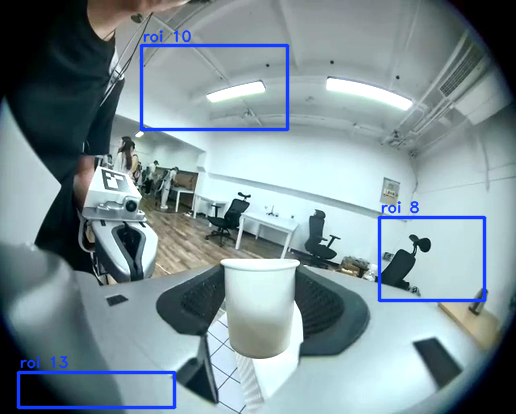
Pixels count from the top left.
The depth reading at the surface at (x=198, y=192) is 12.8 feet.
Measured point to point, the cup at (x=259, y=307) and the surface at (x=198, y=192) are 14.4 feet apart.
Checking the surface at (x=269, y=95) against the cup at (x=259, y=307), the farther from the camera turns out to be the surface at (x=269, y=95).
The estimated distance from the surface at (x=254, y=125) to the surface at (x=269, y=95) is 3.6 feet.
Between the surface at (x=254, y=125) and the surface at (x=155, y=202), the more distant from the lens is the surface at (x=155, y=202).
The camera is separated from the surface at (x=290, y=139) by 8.9 feet.
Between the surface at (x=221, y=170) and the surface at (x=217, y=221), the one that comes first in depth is the surface at (x=217, y=221).
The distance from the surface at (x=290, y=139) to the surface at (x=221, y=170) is 7.2 feet.
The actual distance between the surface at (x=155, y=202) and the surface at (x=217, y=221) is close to 10.9 feet.
